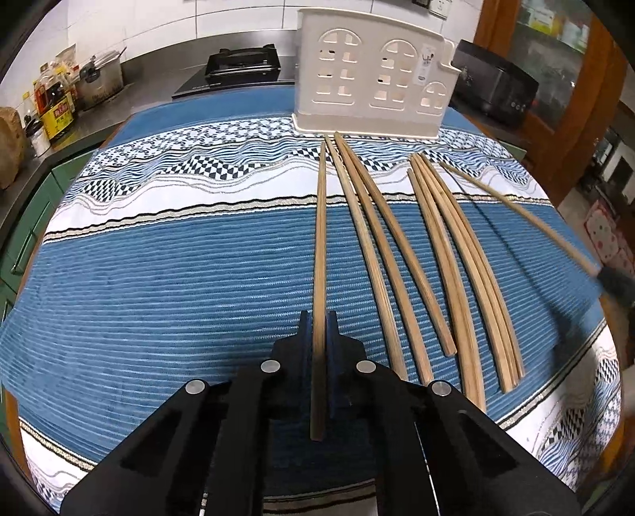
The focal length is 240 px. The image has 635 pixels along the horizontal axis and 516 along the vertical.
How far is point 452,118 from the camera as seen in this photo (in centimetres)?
36.8

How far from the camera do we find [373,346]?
12.2 centimetres

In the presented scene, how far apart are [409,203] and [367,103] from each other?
126 millimetres

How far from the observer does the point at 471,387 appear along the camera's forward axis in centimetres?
10.3

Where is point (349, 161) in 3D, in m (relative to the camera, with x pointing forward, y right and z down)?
(0.207, 0.026, -0.085)

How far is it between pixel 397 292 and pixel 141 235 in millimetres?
183

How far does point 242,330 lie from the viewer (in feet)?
0.395

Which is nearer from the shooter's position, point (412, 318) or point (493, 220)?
point (412, 318)

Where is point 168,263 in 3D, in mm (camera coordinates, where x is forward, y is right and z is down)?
(137, -98, 5)

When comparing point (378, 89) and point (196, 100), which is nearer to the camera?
point (378, 89)

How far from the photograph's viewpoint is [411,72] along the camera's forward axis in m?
0.189

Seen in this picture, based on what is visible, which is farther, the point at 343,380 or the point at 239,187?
the point at 239,187

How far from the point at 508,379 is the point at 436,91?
11.45 inches

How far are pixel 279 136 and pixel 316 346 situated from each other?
0.210 metres

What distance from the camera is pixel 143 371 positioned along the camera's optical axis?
97 millimetres

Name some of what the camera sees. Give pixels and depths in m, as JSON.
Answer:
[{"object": "white holder", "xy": [373, 76], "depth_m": 0.193}, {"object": "blue cloth", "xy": [159, 270], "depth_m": 0.134}]

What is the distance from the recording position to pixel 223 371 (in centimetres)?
10.6

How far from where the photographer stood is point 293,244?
0.155 metres
